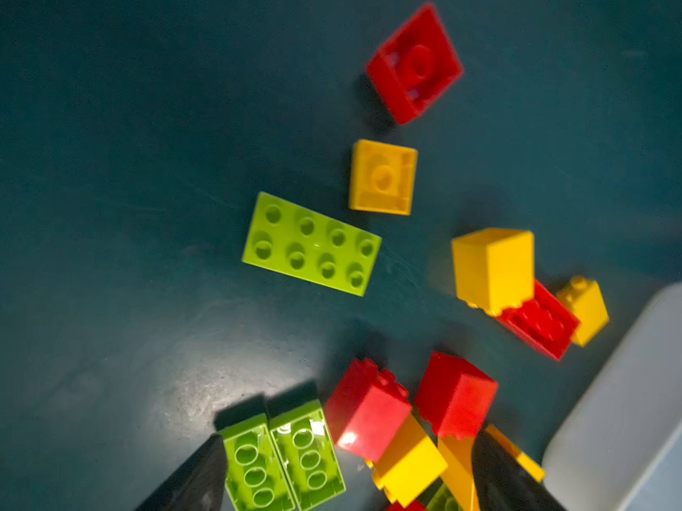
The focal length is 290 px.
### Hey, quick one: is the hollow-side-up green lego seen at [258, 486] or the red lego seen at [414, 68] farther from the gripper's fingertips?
the red lego

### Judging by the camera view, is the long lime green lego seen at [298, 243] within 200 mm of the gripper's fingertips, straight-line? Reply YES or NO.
YES

